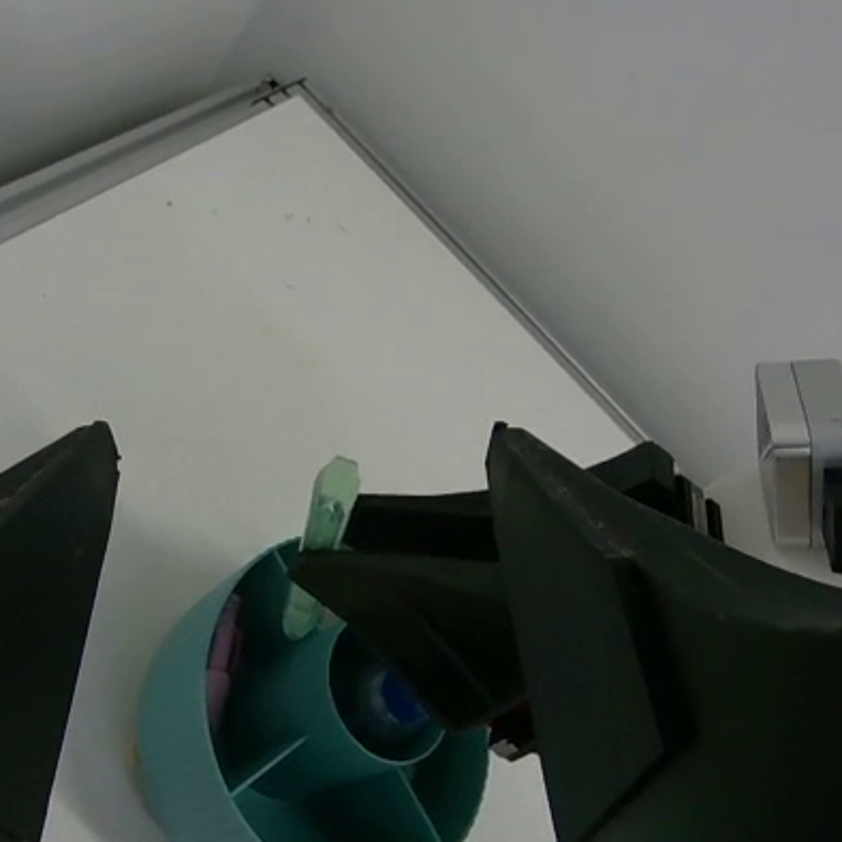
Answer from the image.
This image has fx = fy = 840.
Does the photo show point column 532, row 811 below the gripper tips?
Yes.
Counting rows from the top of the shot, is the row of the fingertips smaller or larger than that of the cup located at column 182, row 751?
The row number is smaller for the fingertips.
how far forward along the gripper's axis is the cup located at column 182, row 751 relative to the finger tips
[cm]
Something like 1.1 centimeters.
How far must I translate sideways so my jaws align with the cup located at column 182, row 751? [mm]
Probably 57 millimeters left.
